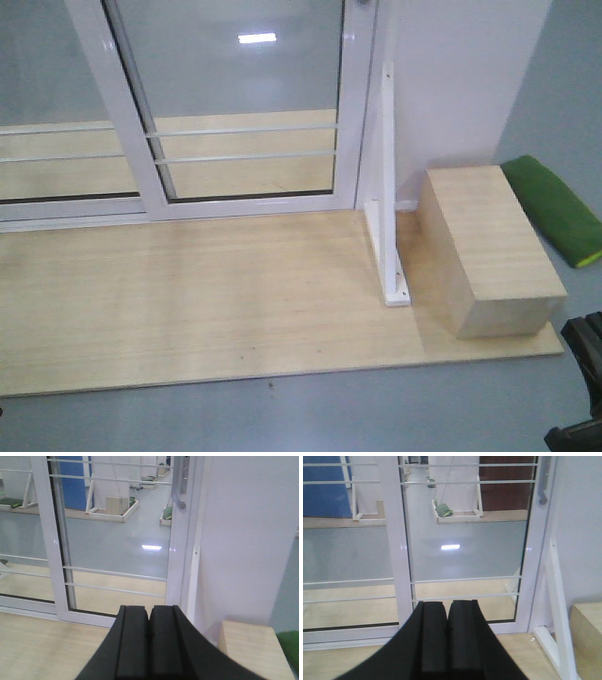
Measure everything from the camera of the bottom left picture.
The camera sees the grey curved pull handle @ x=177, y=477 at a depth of 95.9 cm.
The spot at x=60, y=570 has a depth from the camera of 127.4 cm.
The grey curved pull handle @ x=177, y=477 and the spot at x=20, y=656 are 116.6 cm apart.
